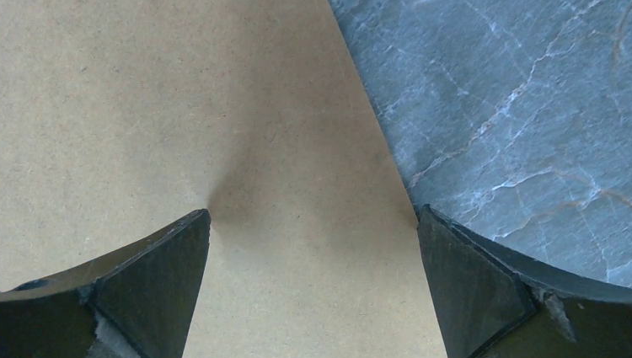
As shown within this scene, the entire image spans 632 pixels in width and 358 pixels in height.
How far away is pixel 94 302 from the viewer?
0.238ft

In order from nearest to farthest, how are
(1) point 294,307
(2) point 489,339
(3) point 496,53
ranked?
(2) point 489,339
(3) point 496,53
(1) point 294,307

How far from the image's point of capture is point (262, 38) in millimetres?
136

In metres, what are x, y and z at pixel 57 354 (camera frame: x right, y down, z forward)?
(-0.045, 0.030, 0.063)

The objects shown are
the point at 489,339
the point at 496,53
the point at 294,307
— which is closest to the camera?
the point at 489,339

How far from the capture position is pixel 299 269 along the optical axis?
162 mm

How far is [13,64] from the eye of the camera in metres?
0.145

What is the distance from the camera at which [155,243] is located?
10.3 cm

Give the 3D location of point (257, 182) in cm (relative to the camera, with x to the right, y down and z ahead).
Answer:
(-2.4, 0.1, 15.2)

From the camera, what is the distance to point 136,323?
8.9cm

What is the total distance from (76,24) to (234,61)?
63 mm

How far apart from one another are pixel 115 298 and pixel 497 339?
0.286ft

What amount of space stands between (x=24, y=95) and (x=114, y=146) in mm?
41

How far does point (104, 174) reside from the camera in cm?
15.6

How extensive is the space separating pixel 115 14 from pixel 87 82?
30 mm

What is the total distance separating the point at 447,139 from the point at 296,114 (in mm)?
60

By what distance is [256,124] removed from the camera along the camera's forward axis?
0.477 feet

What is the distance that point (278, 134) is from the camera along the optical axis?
0.479 feet

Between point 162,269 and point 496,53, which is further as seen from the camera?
point 496,53

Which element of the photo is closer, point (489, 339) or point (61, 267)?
point (489, 339)

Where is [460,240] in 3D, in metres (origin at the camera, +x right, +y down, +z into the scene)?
(0.042, 0.018, 0.106)

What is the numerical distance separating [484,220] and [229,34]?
0.126 meters

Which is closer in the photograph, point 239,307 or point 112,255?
point 112,255
